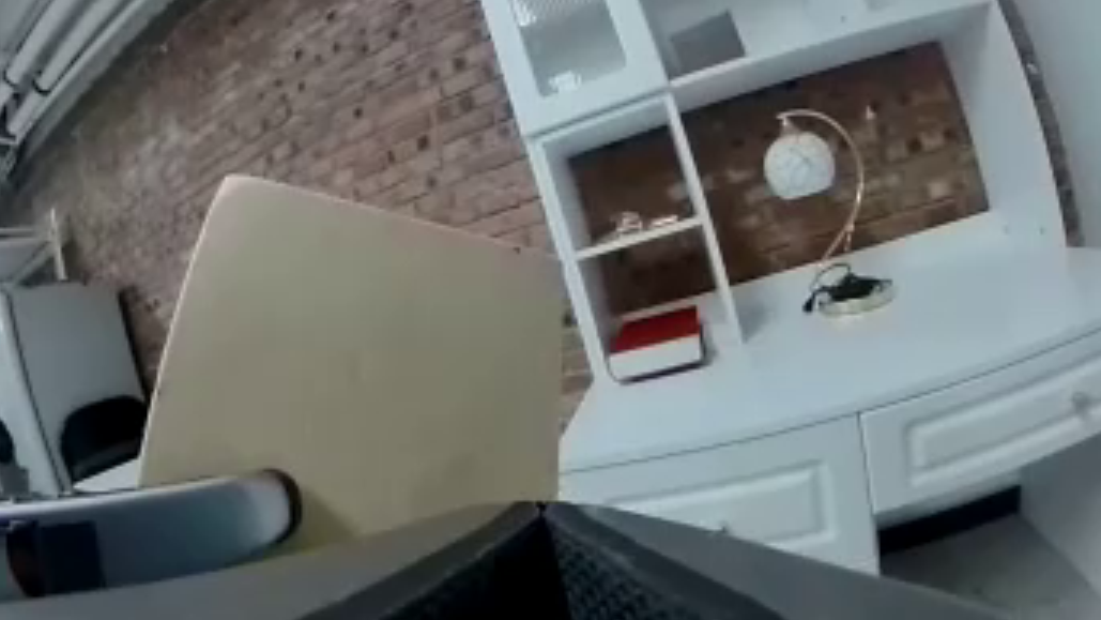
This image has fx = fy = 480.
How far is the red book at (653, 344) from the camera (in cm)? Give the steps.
True span ≈ 16.3 cm
Edges: (609, 355), (700, 334)
Span in pixels = √((700 − 609)² + (355 − 334)²) = 93 px
Depth = focal length × true span ÷ span in pixels = 480 × 16.3 ÷ 93 = 84.1 cm
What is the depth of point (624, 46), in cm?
87.4
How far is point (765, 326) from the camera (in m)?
0.921
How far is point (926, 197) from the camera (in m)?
1.007
